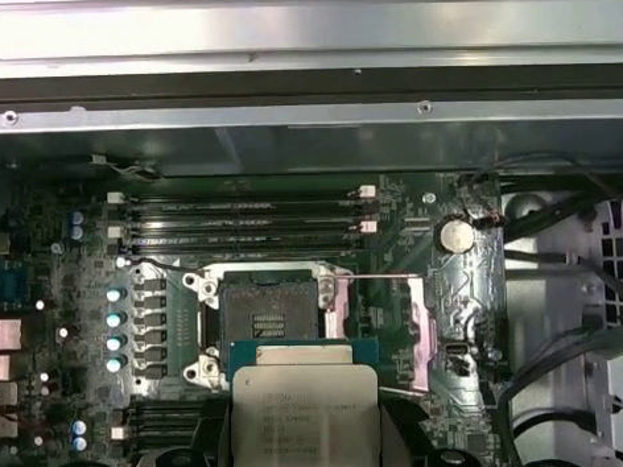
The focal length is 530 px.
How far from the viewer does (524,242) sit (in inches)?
13.50

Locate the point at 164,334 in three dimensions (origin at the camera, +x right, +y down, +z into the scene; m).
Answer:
(-0.088, 0.060, 0.310)

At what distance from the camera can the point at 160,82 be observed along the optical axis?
0.555 feet

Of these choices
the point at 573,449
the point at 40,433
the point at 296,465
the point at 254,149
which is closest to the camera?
the point at 296,465

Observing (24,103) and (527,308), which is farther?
(527,308)

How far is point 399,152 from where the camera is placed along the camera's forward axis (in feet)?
0.91

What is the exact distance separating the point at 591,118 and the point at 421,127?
5.5 cm

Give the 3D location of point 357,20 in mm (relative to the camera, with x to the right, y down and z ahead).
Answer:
(30, -142, 347)

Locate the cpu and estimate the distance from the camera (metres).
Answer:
(304, 425), 0.154 metres

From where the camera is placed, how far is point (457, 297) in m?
0.32

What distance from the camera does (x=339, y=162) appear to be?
0.30 meters

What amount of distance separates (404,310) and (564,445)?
0.430 feet

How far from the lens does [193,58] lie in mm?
338

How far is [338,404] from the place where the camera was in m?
0.15

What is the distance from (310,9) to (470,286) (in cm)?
20.7

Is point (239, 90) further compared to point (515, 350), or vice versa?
point (515, 350)

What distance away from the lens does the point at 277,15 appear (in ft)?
1.13

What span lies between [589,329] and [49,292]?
33.5cm
